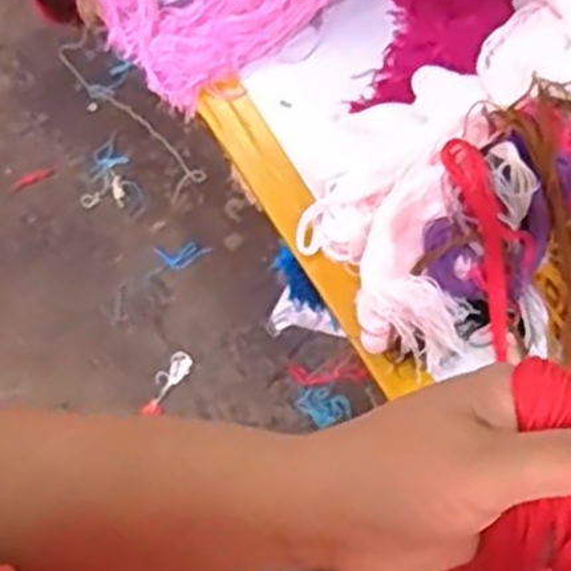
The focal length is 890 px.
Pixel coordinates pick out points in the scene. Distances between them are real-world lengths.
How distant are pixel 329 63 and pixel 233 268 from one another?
0.675 metres

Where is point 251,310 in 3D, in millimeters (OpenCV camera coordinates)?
(-49, 42, 1453)

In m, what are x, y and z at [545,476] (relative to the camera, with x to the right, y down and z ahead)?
(0.086, 0.063, 0.282)

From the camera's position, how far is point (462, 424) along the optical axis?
0.952ft

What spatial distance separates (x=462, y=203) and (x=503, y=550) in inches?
16.32

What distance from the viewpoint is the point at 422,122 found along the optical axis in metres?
0.763

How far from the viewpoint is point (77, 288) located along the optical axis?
1.503m

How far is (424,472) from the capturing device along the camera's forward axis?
284 millimetres

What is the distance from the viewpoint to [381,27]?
833mm

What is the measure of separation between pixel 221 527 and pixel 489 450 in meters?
0.101

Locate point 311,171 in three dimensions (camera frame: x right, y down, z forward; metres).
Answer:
(0.025, -0.095, 0.770)

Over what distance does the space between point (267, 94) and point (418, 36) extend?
0.146 metres

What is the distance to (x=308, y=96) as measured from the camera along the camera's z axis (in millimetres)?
823

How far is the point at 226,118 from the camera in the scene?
82.6cm

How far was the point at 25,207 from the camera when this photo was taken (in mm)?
1564

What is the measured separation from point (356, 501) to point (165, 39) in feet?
2.063

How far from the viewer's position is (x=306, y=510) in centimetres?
29.5
